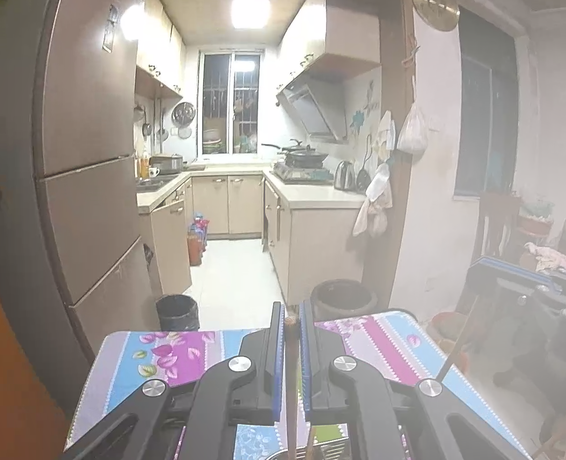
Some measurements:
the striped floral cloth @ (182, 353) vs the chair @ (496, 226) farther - The chair
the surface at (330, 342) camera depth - 0.09 m
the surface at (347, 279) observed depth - 1.83 m
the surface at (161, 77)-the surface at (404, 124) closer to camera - The surface at (404, 124)
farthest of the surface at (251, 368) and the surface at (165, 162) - The surface at (165, 162)
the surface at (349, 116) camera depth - 2.00 m
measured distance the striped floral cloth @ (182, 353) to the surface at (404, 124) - 1.33 m
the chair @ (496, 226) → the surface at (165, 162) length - 2.94 m
